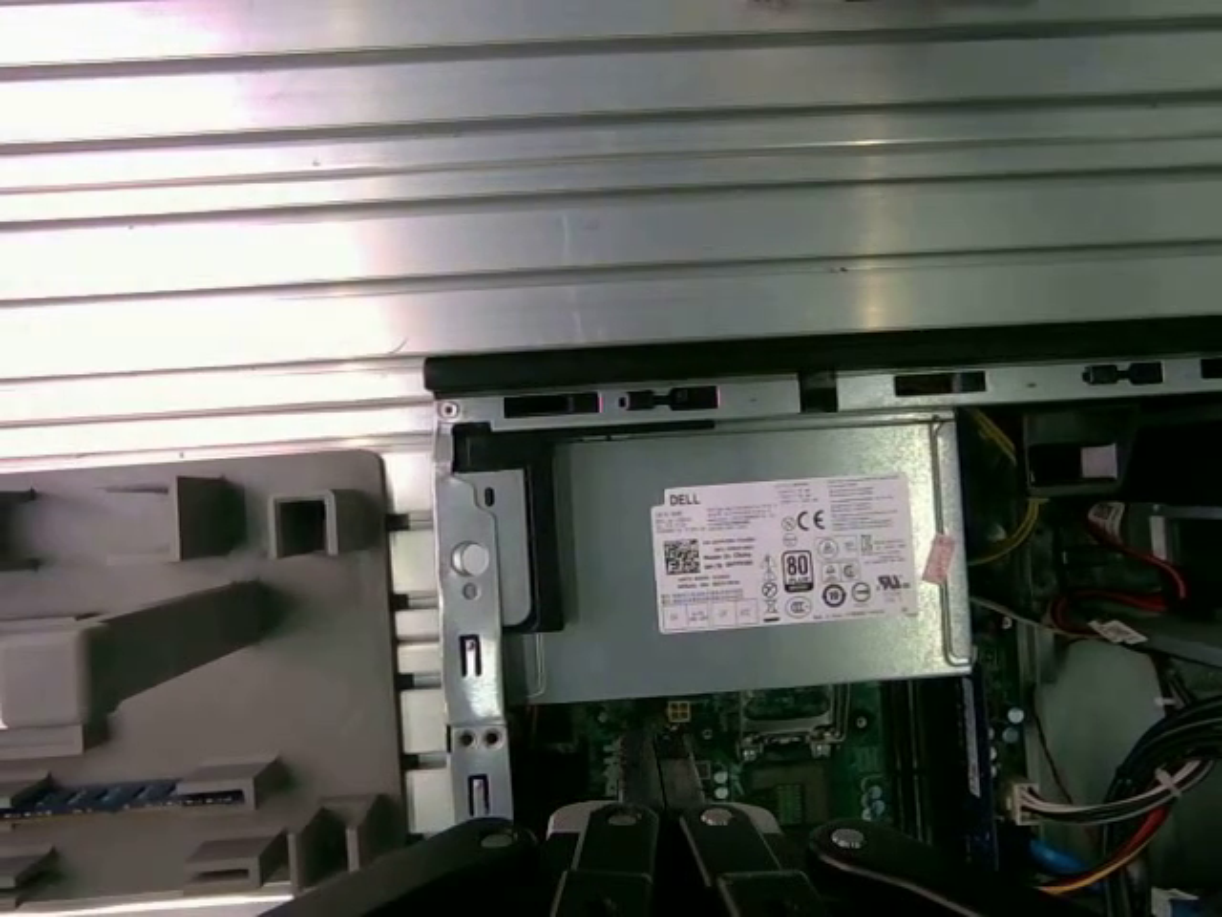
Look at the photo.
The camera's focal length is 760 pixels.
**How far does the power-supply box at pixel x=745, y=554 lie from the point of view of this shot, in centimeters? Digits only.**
22.3

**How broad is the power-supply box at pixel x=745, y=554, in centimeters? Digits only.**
7.8

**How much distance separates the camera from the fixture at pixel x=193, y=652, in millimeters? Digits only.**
309

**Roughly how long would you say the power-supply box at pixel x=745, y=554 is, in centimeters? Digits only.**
11.5

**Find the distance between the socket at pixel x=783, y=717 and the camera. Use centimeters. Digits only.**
35.9

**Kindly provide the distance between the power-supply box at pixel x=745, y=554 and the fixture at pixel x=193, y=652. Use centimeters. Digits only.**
23.4

